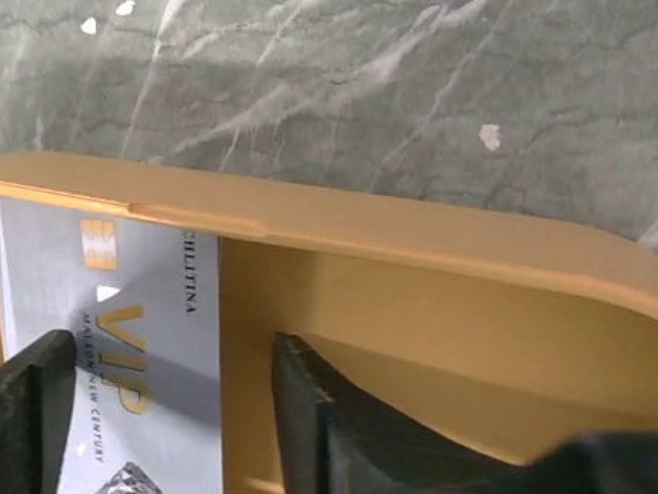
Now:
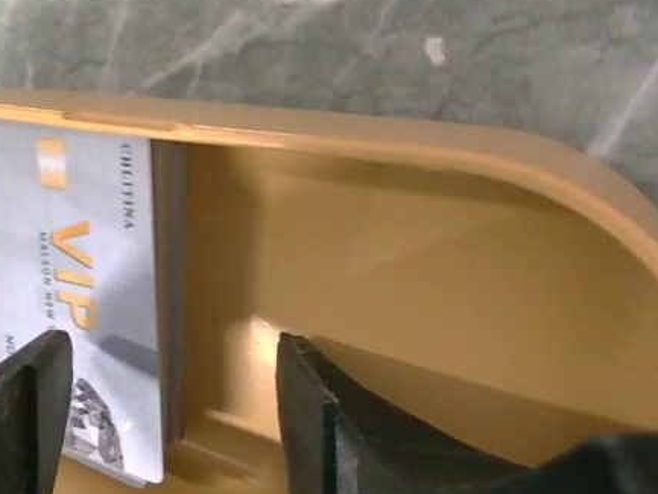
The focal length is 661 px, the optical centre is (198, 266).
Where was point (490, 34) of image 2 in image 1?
[547, 125]
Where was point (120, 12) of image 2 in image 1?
[148, 75]
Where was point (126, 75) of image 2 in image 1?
[152, 139]
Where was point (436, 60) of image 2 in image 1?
[491, 145]
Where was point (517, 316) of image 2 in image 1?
[565, 391]
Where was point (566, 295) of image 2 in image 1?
[614, 373]
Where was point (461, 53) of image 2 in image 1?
[517, 141]
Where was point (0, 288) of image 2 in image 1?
hidden
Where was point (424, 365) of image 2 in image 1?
[469, 435]
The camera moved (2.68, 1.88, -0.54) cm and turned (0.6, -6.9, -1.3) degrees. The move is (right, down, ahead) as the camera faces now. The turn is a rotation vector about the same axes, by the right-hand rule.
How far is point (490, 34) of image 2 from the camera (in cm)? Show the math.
Same point in image 1: (547, 125)
Lens distortion: small
Corrected for the turn = (547, 125) rotated by (-0.6, 6.9, 1.3) degrees = (659, 131)
Shift in x = 659 - 490 = 169 px
Pixels from centre = 659 - 198 = 461 px
Depth = (focal length × move right - pixels from centre × move ahead) / shift = (661 × 2.68 - 461 × (-0.54)) / 169 = (1771.48 - (-248.94)) / 169 = 2020.42 / 169 = 12.0 cm
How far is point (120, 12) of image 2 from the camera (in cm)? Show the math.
Same point in image 1: (148, 75)
Lens distortion: small
Corrected for the turn = (148, 75) rotated by (-0.6, 6.9, 1.3) degrees = (232, 83)
Shift in x = 232 - 120 = 112 px
Pixels from centre = 232 - 198 = 34 px
Depth = (focal length × move right - pixels from centre × move ahead) / shift = (661 × 2.68 - 34 × (-0.54)) / 112 = (1771.48 - (-18.36)) / 112 = 1789.84 / 112 = 16.0 cm
